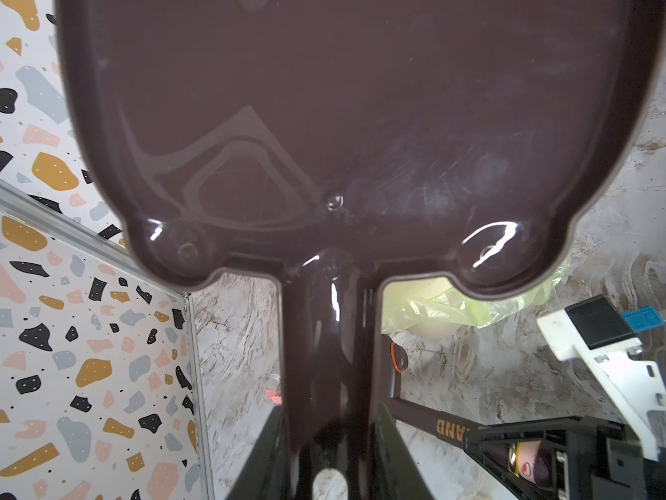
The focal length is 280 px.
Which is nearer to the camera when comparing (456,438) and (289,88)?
(289,88)

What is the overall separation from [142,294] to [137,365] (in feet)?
0.550

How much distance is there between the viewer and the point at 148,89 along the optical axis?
7.5cm

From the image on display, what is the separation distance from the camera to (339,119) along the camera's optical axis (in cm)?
7.6

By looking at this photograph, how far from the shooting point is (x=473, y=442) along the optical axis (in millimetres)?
223

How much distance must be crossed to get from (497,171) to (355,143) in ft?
0.129

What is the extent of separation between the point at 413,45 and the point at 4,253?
65.4 centimetres

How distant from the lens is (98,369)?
46.0 centimetres

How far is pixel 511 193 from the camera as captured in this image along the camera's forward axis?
0.079 meters

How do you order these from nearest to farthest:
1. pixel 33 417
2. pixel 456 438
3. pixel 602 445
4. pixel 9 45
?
pixel 602 445, pixel 456 438, pixel 33 417, pixel 9 45

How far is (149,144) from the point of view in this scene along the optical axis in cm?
7.7

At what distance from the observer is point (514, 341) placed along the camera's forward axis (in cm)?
37.6

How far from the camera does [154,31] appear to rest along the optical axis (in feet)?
0.239

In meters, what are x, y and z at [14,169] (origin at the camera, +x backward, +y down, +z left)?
(-0.456, -0.125, 0.528)

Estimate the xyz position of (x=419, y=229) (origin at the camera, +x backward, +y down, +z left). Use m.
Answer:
(-0.079, -0.005, -0.024)

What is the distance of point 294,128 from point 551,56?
67mm

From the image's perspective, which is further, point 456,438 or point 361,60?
point 456,438

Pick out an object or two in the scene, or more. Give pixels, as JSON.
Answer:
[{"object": "paper scraps", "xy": [272, 395]}]
